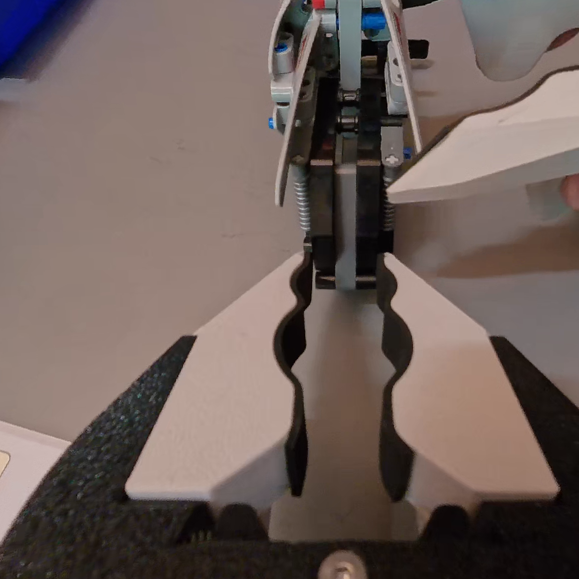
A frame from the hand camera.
depth of the point at [465, 355]:
0.085 m
depth of the grey table near [73, 235]:
0.224 m
depth of the point at [559, 151]:
0.092 m
depth of the point at [70, 274]:
0.212 m
